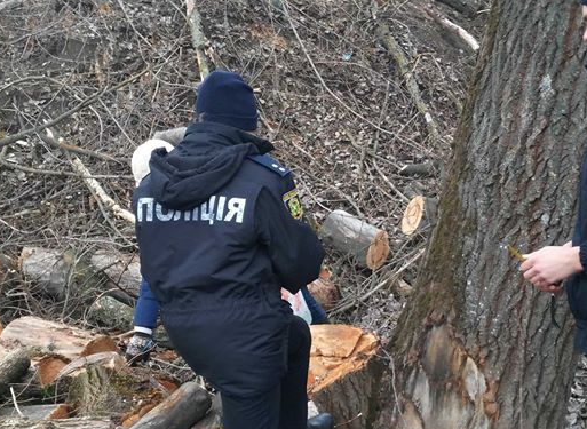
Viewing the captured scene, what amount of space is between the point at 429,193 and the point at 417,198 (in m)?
1.07

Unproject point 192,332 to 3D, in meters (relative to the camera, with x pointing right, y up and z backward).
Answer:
(-0.34, -0.41, -2.67)

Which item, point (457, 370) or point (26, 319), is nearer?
point (457, 370)

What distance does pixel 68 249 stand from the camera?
5870mm

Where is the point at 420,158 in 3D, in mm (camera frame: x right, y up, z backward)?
(1255, 552, -7558)

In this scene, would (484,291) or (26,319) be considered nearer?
(484,291)

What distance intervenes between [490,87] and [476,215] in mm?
536

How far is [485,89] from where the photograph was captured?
3213mm

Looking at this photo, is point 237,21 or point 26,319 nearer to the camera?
point 26,319

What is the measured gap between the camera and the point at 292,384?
9.86 feet

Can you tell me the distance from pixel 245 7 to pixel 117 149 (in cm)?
247

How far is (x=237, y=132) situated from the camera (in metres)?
2.78

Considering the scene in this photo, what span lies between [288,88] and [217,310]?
582 cm

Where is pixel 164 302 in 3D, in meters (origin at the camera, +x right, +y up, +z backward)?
(-0.46, -0.31, -2.77)

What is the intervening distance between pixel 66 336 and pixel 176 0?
208 inches

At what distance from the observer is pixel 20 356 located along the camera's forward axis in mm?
3813

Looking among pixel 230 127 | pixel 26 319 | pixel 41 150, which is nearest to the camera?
pixel 230 127

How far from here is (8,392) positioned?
12.4ft

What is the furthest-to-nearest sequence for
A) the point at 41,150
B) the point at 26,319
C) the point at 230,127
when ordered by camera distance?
1. the point at 41,150
2. the point at 26,319
3. the point at 230,127

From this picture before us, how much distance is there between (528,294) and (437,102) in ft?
18.4

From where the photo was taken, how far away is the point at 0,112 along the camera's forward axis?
25.3 feet

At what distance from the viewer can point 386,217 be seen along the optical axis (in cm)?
664

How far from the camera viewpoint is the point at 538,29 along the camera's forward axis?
3.03 metres
